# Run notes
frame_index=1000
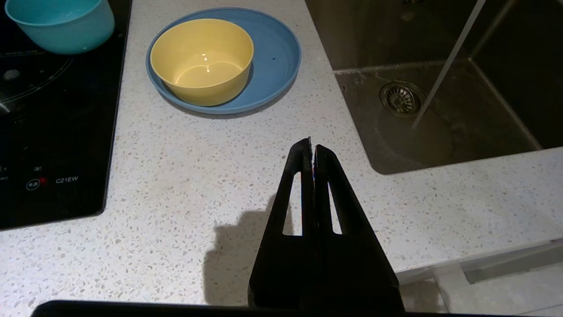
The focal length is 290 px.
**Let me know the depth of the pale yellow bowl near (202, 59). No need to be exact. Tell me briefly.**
Looks like 37 centimetres.

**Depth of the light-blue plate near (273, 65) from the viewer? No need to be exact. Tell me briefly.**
The light-blue plate near (273, 65) sits about 38 centimetres away.

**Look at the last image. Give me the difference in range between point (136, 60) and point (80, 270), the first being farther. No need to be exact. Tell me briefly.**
Something like 13 centimetres.

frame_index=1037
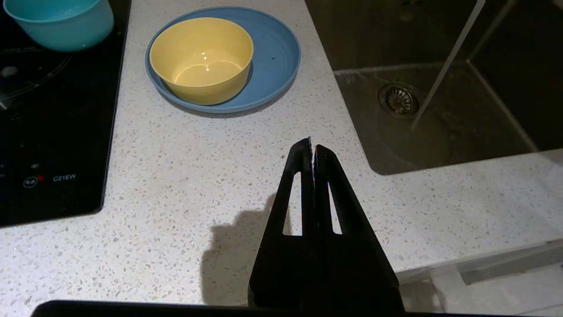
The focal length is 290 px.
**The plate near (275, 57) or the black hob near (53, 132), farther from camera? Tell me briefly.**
It would be the plate.

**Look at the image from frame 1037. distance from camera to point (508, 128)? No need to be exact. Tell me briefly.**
Somewhere near 62 centimetres.

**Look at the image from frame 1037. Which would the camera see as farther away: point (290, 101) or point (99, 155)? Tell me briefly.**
Farther: point (290, 101)

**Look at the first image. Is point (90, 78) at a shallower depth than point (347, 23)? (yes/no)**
yes

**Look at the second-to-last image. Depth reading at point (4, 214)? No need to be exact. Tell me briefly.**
The depth is 27 centimetres.

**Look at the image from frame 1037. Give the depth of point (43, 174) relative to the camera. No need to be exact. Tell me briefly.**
About 29 centimetres.

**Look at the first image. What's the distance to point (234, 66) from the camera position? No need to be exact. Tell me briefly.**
Its depth is about 38 centimetres.

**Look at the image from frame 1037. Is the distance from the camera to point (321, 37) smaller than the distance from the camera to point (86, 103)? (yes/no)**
no

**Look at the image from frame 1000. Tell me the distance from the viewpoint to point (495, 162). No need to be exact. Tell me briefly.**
I'd say 33 centimetres.

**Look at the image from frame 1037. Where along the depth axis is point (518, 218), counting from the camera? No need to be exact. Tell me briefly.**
Roughly 30 centimetres.

